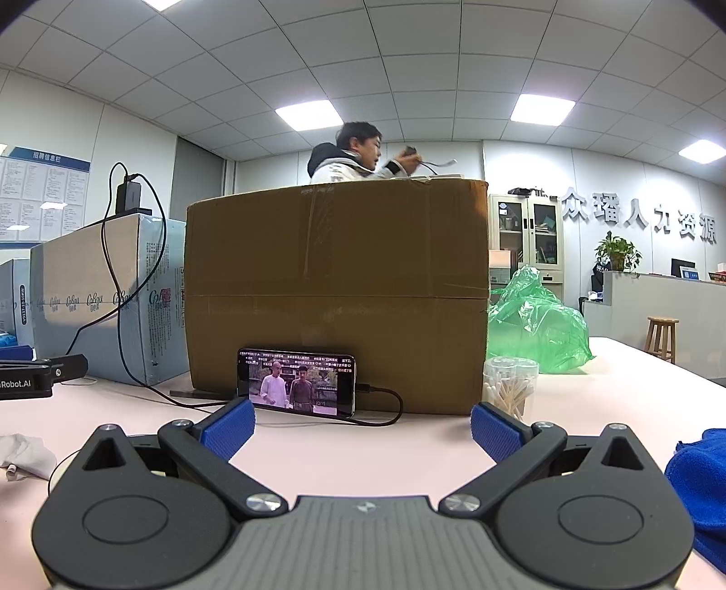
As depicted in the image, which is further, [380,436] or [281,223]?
[281,223]

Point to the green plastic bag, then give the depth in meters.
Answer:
[538, 318], 0.587 meters

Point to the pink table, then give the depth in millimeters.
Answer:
(359, 449), 315 millimeters

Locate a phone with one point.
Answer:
(297, 382)

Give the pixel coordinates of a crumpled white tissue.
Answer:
(21,454)

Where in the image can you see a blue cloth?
(701, 477)

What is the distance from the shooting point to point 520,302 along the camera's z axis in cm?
65.2

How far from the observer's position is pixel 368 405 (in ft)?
1.343

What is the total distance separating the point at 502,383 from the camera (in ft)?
1.070

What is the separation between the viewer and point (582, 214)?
3.418 m

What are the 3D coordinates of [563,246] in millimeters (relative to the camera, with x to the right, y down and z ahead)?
(2374, -905, 3503)

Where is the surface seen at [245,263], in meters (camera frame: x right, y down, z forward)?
(-0.157, -0.077, 0.420)

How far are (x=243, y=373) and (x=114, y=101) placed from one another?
10.964 ft

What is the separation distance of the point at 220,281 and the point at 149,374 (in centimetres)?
20.6

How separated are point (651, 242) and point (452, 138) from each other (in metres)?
2.993

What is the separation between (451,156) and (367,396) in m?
4.129

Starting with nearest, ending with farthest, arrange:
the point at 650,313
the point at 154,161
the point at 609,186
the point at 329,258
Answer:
1. the point at 329,258
2. the point at 650,313
3. the point at 154,161
4. the point at 609,186

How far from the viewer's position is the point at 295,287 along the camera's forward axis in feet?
1.345

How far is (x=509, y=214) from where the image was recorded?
3.613 m

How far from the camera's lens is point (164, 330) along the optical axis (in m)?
0.494

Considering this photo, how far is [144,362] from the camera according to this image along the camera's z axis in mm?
453

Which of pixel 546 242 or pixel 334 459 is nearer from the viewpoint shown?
pixel 334 459
